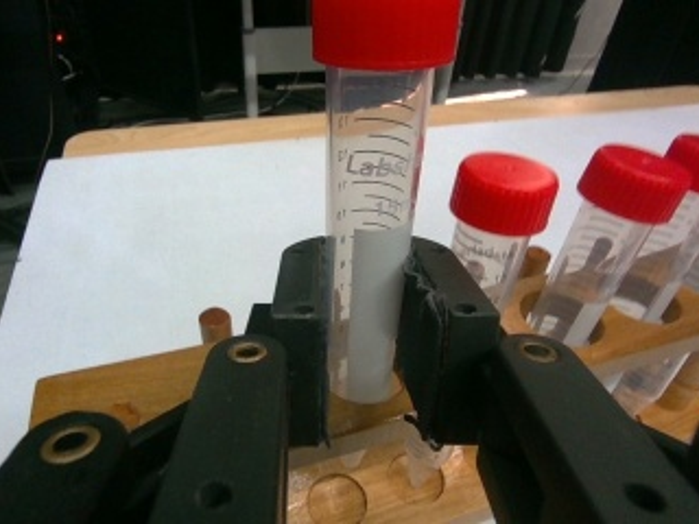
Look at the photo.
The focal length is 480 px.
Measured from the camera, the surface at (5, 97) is 111.1 cm away.
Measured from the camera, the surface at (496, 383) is 7.3 cm away.
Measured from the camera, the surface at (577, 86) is 244.2 cm away.
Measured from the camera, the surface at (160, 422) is 6.8 cm away.
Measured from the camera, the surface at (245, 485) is 4.8 cm away.
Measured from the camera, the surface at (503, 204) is 9.9 cm away.
